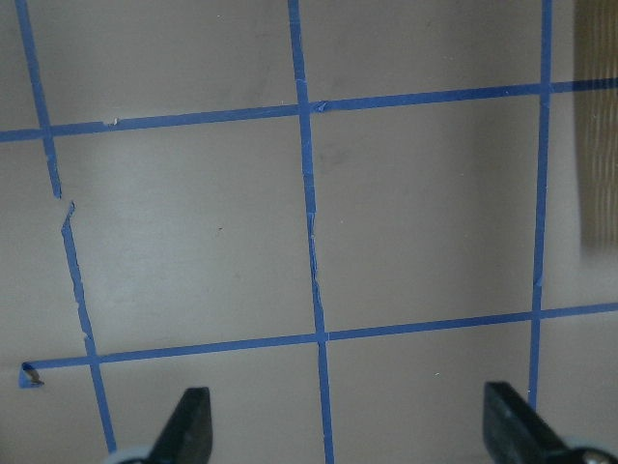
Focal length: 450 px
Operator: At what distance from the camera does the surface at (216, 157) appear in cm?
Robot: In this image, the depth of the surface at (216, 157) is roughly 43.6 centimetres.
Operator: Estimate the real-world distance between the surface at (72, 269) and the surface at (541, 84). [cm]
Robot: The 3D distance between the surface at (72, 269) and the surface at (541, 84) comes to 50.3 centimetres.
Operator: Distance from the surface at (193, 153) to the surface at (23, 166) in cm?
Robot: Measured in 3D, the distance from the surface at (23, 166) to the surface at (193, 153) is 16.4 centimetres.
